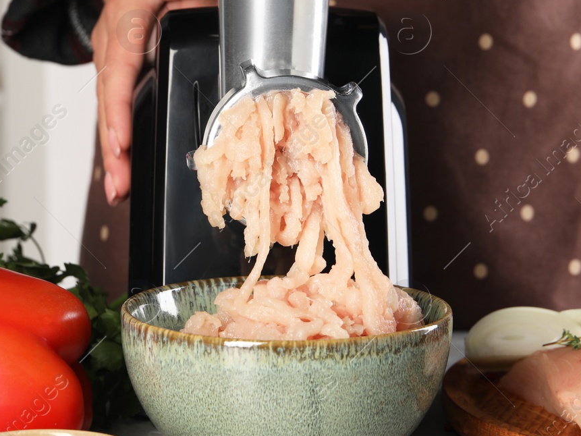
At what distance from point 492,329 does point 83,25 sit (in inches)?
23.2

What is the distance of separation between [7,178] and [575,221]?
1.31 meters

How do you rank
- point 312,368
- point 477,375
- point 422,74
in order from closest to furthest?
1. point 312,368
2. point 477,375
3. point 422,74

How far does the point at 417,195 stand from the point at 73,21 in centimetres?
45

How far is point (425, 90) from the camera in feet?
3.57

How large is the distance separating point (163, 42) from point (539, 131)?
0.53 meters

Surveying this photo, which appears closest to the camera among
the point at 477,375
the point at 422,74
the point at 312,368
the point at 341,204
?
the point at 312,368

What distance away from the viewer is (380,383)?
58cm

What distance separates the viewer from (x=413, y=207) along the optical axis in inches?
43.8

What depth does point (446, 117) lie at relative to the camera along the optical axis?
109cm

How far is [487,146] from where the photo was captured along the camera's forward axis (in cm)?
110

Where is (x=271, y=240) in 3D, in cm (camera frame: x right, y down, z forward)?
(-1, 2, 68)

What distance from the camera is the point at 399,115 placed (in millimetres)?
801

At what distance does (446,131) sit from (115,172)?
393 millimetres

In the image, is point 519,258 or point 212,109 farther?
point 519,258

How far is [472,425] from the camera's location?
0.70 metres

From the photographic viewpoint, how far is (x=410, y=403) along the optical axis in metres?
0.60

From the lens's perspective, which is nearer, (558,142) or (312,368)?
(312,368)

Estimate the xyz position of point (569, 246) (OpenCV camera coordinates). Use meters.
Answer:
(0.33, 0.03, 1.13)

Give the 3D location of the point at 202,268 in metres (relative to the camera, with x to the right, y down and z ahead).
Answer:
(-0.07, 0.04, 0.76)

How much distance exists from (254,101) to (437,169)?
505mm

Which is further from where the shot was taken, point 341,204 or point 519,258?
point 519,258

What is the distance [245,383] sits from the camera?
57 centimetres
